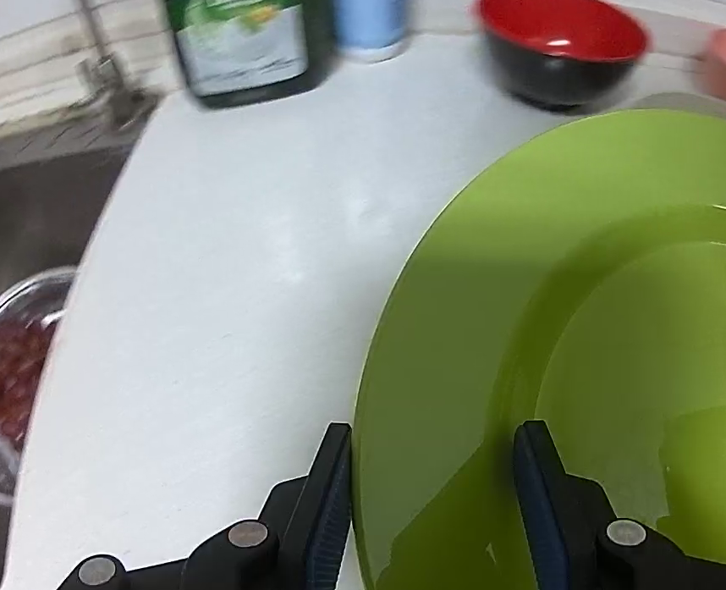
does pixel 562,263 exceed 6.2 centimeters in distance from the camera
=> Yes
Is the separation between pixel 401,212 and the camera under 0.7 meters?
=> Yes
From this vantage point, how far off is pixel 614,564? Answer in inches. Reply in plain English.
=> Pixel 614,564 is at a depth of 2.6 inches.
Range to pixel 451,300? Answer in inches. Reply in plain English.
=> The camera sees pixel 451,300 at a depth of 4.9 inches.
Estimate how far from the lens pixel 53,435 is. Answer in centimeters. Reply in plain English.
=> Pixel 53,435 lies at roughly 21.9 centimeters from the camera.
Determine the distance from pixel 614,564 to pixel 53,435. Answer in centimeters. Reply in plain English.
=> The segment joining pixel 614,564 and pixel 53,435 has a length of 24.9 centimeters.
